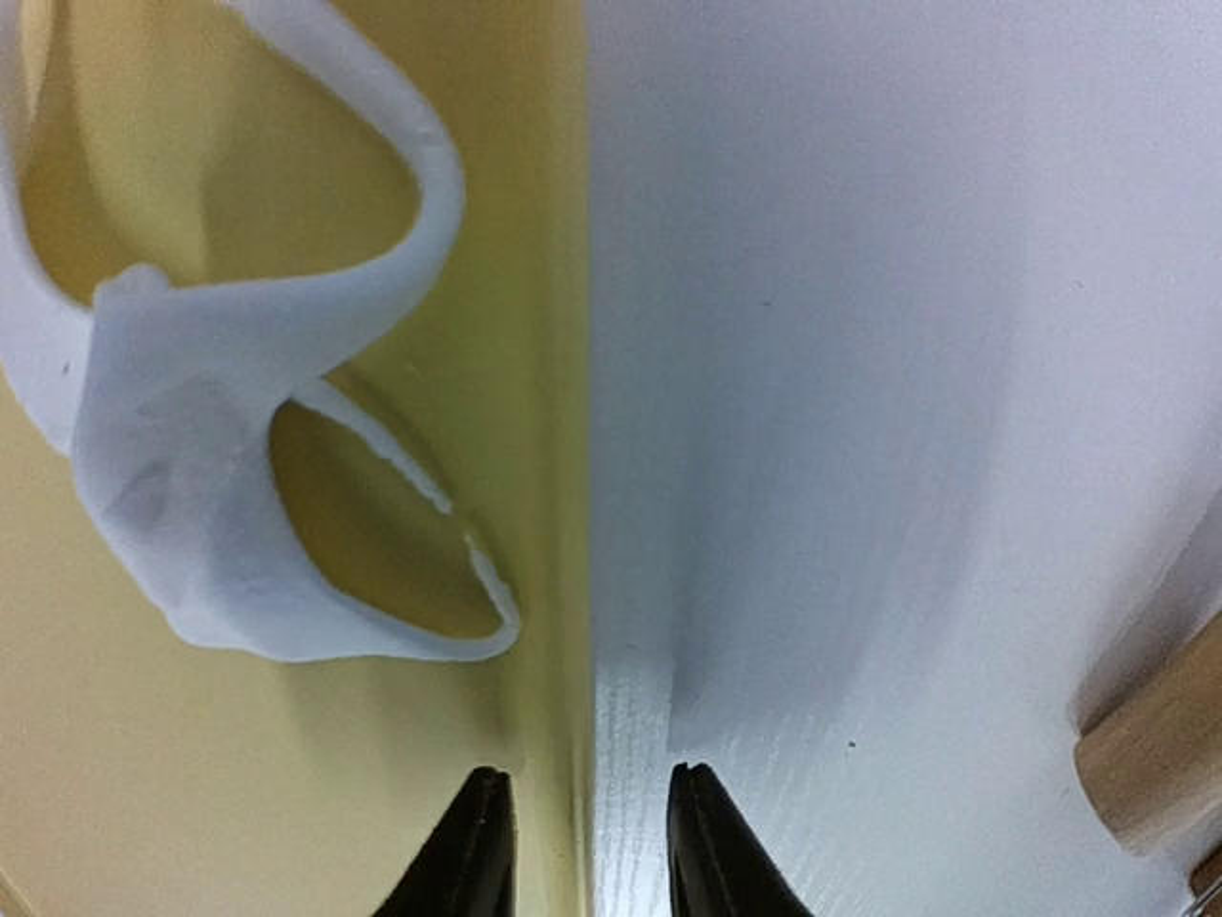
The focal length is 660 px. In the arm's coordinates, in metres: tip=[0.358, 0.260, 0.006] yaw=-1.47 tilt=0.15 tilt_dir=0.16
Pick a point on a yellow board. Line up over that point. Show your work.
Yellow board: pixel (180, 778)
Going straight down, the gripper lands at: (611, 761)
Offset right in the image ~ -0.088 m
Offset up in the image ~ -0.017 m
Image right, in the arm's axes = (cos(yaw), sin(yaw)) = (cos(-1.47), sin(-1.47)) = (0.101, -0.995)
Image up, in the arm's axes = (-sin(yaw), cos(yaw)) = (0.995, 0.101)
Move = offset right * image right + offset up * image up = -0.088 * (0.101, -0.995) + (-0.017) * (0.995, 0.101) = (-0.026, 0.086) m
Target = tip + move = (0.358, 0.260) + (-0.026, 0.086) = (0.332, 0.346) m
Distance to move = sqrt((-0.026)**2 + 0.086**2) = 0.090 m
Already lined up (within 0.02 m)? 0.090 >= 0.02, so no
